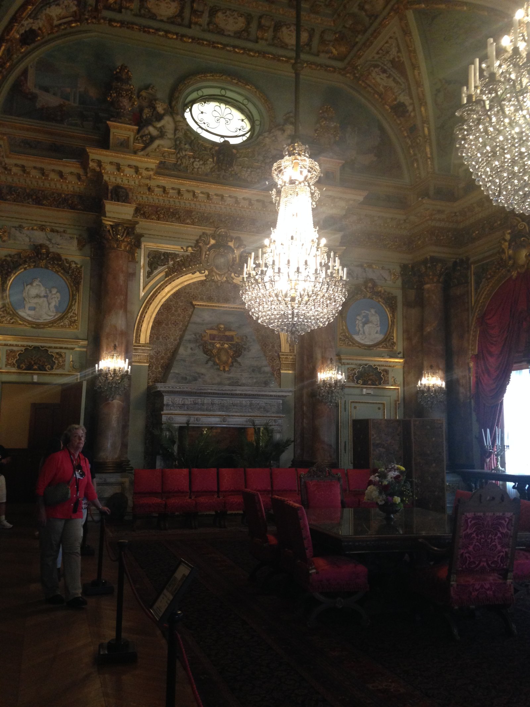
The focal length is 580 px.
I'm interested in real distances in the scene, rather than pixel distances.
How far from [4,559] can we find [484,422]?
27.3 feet

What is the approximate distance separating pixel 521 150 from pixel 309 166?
11.3ft

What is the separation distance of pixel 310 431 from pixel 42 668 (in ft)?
25.9

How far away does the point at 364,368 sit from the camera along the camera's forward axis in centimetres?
1163

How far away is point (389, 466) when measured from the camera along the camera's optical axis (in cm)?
564

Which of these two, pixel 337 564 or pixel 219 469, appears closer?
pixel 337 564

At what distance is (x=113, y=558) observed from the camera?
20.5 ft

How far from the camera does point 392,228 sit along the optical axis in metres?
12.0

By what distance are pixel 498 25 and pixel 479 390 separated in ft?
20.6

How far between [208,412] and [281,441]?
1.50 meters

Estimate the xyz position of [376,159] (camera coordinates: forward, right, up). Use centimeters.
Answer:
(1206, 233, 404)

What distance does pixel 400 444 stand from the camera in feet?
32.7

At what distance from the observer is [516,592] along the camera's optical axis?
540cm

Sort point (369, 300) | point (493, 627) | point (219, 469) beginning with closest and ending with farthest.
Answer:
point (493, 627) → point (219, 469) → point (369, 300)

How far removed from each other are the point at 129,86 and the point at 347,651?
9.61 m

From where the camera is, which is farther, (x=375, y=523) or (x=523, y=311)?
(x=523, y=311)

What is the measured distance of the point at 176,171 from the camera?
10.6 metres

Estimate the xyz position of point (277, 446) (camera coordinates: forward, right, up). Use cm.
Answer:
(1027, 21, -166)

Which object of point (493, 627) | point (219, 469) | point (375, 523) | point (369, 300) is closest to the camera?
point (493, 627)

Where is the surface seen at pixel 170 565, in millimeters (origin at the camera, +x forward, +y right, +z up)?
(6168, -1012, -2265)

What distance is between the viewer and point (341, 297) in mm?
7742

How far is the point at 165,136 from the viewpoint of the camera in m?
10.5

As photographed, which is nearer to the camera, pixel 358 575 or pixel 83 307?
pixel 358 575
